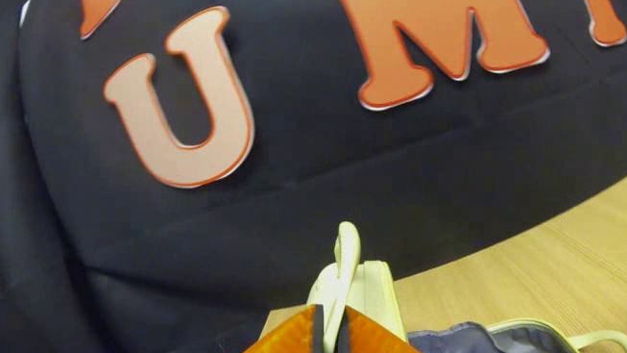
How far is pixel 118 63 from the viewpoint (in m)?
0.50

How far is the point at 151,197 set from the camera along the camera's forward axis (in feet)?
1.89

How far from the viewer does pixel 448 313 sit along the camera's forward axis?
19.73 inches

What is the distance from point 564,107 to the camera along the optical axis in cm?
48.4

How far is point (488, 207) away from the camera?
0.56 m

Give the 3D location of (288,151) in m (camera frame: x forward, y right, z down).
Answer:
(0.536, -0.044, -0.050)

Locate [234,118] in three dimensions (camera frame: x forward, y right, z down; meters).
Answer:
(0.517, -0.138, -0.114)

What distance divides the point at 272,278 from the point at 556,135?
711mm

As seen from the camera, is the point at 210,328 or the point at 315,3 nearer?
the point at 315,3

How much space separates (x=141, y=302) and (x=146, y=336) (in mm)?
160

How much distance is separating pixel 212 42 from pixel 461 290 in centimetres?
72.3

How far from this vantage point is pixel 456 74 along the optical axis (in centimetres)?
47.3

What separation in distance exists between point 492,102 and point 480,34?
14.9 cm

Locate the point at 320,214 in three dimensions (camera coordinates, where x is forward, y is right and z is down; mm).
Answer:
(571, 12, 80)

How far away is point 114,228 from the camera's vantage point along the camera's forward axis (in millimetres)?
602

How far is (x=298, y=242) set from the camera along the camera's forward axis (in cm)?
59.1

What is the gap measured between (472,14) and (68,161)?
36.38 inches

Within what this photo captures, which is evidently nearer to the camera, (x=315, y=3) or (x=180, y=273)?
(x=315, y=3)

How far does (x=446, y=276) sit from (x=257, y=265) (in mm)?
412

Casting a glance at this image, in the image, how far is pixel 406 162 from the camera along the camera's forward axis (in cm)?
53.7
